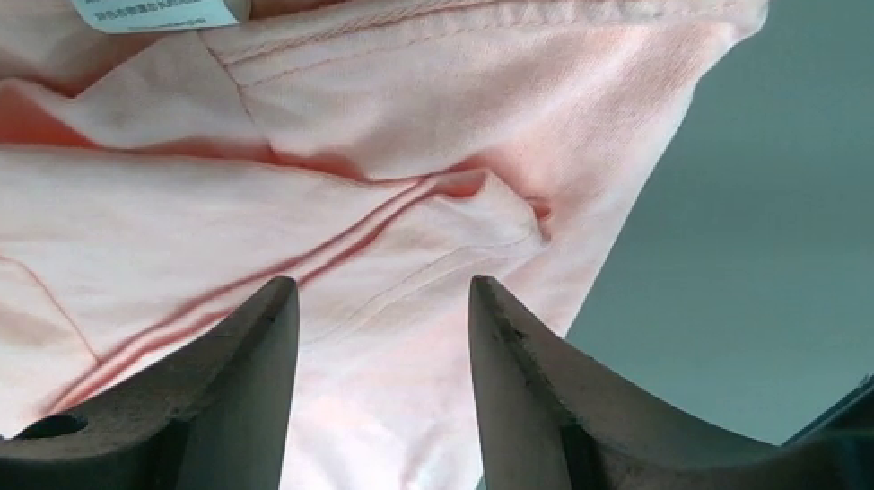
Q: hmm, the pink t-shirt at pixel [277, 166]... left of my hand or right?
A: left
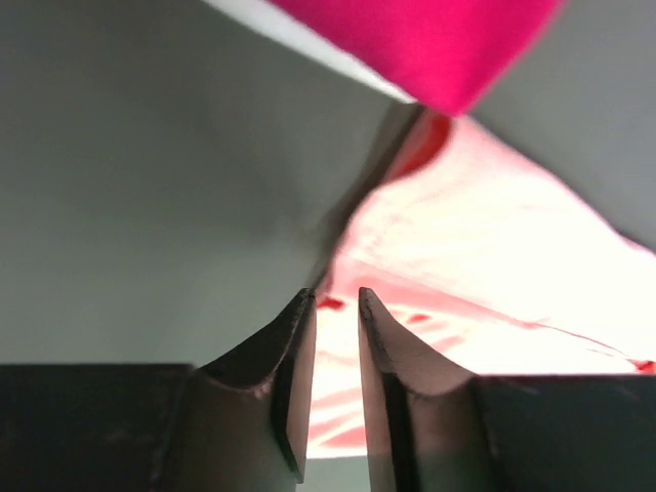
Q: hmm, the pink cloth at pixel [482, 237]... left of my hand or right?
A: right
